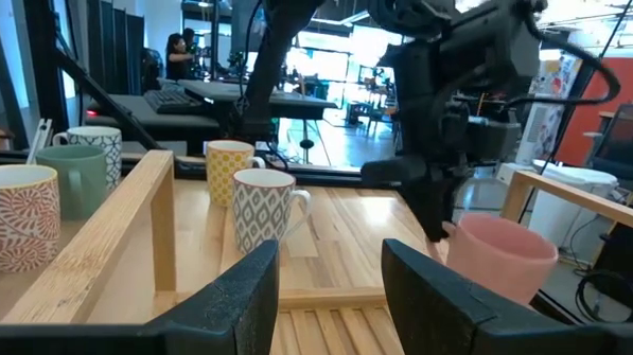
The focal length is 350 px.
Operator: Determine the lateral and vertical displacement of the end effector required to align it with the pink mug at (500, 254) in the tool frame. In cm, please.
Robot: Aligning the claw with the pink mug at (500, 254) in the tool frame takes 16.3 centimeters to the right and 9.9 centimeters down.
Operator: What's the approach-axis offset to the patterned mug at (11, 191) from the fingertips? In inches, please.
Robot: About 9.0 inches along the axis.
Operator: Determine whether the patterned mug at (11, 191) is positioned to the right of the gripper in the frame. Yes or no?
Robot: No
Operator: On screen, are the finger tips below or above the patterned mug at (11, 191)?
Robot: The finger tips appear below the patterned mug at (11, 191) in the image.
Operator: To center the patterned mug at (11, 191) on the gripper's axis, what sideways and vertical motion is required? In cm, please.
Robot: Move the gripper 30.5 centimeters to the left and 6.3 centimeters down.
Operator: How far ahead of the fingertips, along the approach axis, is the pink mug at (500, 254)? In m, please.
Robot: 0.165 meters forward.
